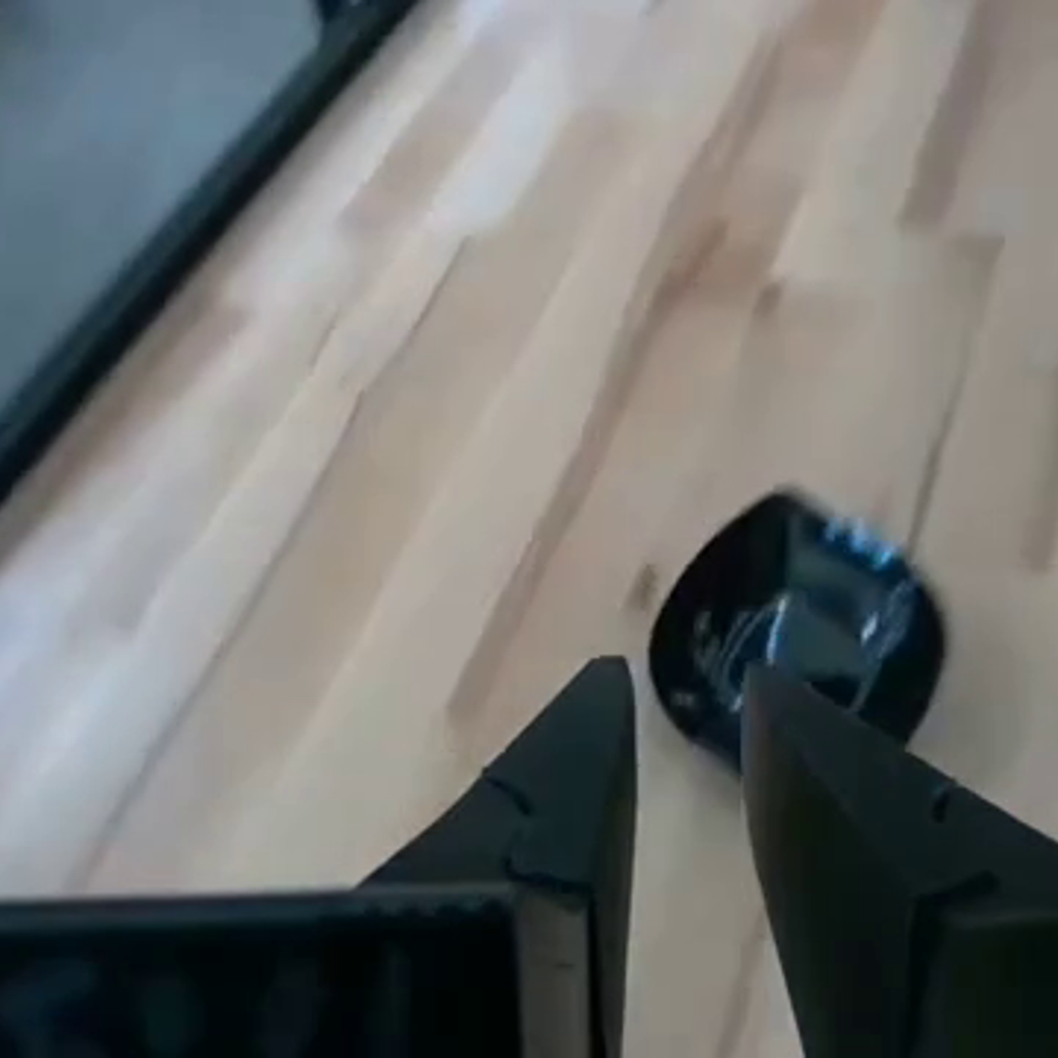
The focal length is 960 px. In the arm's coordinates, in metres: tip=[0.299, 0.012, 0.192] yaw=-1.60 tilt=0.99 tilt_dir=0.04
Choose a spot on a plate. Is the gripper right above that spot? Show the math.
Plate: pixel (800, 615)
Where the gripper would land: (719, 1016)
Offset right in the image ≈ 0.030 m
Offset up in the image ≈ 0.094 m
Image right, in the arm's axes = (cos(yaw), sin(yaw)) = (cos(-1.60), sin(-1.60)) = (-0.029, -1.000)
Image up, in the arm's axes = (-sin(yaw), cos(yaw)) = (1.000, -0.029)
Move = offset right * image right + offset up * image up = 0.030 * (-0.029, -1.000) + 0.094 * (1.000, -0.029) = (0.093, -0.033) m
Target = tip + move = (0.299, 0.012) + (0.093, -0.033) = (0.392, -0.021) m
Length of the move = sqrt(0.093^2 + (-0.033)^2) = 0.099 m
Lined up (within 0.02 m)? 0.099 >= 0.02, so no
